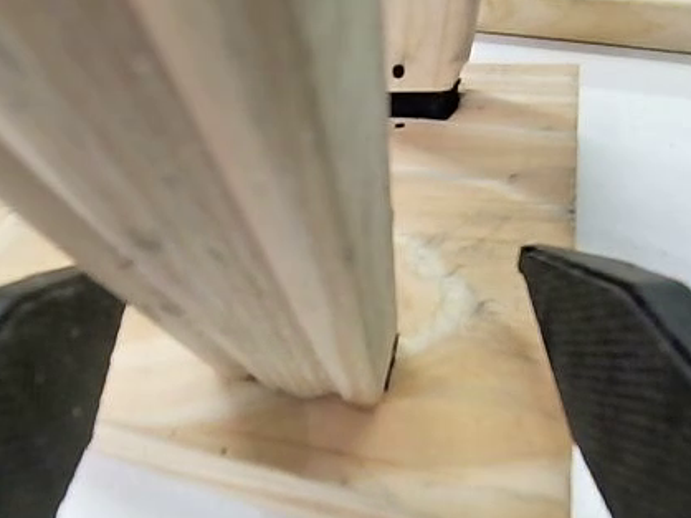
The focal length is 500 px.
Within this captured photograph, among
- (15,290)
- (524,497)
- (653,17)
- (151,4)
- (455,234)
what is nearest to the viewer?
(151,4)

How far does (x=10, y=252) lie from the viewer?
138 millimetres

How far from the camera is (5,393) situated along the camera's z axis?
2.30 inches

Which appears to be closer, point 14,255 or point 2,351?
point 2,351

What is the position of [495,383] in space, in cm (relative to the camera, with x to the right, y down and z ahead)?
(2.9, 2.4, 10.0)

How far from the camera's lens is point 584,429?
8.1 cm

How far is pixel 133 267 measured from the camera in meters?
0.06

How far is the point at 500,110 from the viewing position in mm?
165

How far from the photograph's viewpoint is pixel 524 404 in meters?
0.10

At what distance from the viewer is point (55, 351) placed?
67 mm

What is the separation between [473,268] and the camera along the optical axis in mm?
122

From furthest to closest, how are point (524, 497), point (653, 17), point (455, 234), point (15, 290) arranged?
point (653, 17) → point (455, 234) → point (524, 497) → point (15, 290)

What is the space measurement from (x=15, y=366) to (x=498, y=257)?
101 mm

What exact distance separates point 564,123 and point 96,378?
0.14m

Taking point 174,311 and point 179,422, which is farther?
point 179,422

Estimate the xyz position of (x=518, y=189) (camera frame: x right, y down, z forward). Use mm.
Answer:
(46, -19, 138)

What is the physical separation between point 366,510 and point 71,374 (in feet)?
0.19

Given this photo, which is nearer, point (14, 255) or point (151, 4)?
point (151, 4)

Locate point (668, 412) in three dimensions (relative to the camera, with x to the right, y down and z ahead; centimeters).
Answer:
(3.8, 1.8, 6.3)

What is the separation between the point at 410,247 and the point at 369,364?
0.05m

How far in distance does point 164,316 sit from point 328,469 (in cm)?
4.3

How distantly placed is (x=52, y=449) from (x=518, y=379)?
81 mm

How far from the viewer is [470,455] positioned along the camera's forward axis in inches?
3.61
